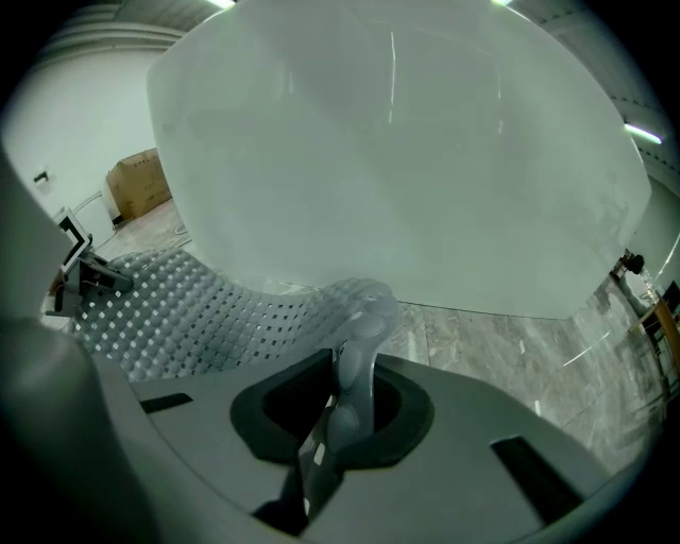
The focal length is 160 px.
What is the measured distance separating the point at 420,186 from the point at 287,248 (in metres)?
0.259

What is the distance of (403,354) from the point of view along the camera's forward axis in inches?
10.18

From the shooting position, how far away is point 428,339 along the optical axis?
281 millimetres

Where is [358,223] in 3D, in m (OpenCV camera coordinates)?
(0.035, -0.072, 0.250)

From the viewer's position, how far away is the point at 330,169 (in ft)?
0.659

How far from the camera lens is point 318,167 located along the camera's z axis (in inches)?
7.94

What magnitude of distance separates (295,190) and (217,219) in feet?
0.710

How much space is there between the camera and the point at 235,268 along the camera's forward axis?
1.318ft

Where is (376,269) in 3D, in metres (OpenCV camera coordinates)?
(0.077, 0.001, 0.305)

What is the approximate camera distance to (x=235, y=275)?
40.3cm

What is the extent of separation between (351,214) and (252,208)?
18.4 centimetres

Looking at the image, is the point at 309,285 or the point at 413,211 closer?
the point at 413,211

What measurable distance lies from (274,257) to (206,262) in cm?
28.3

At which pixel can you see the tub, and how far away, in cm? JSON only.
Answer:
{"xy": [405, 159], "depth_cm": 17.2}

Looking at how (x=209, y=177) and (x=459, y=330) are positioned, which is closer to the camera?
(x=209, y=177)

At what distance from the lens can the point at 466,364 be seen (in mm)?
232

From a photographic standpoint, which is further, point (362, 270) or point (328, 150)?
point (362, 270)

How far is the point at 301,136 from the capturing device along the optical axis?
0.175 m
